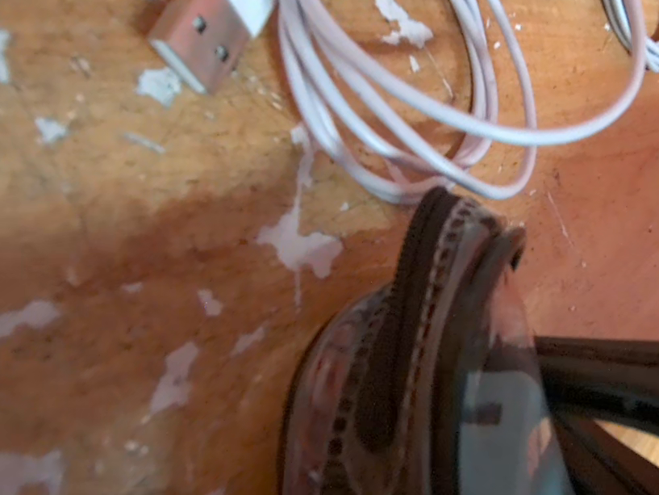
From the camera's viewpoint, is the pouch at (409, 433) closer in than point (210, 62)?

Yes

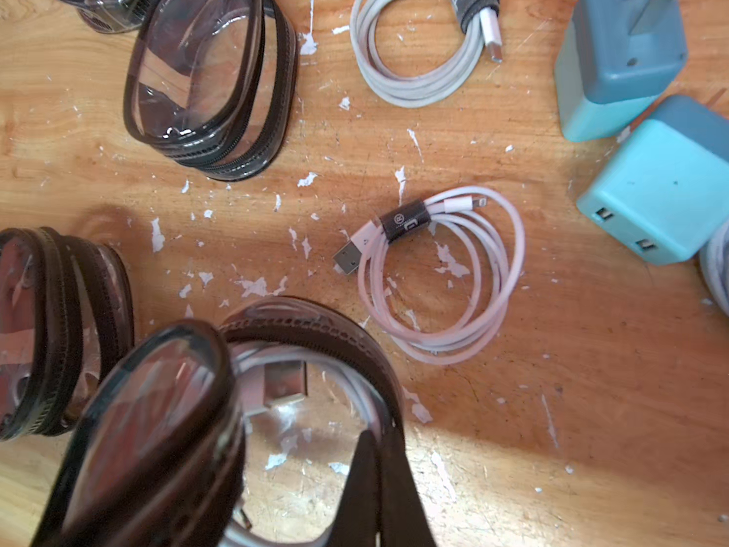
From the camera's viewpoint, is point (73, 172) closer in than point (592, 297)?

No

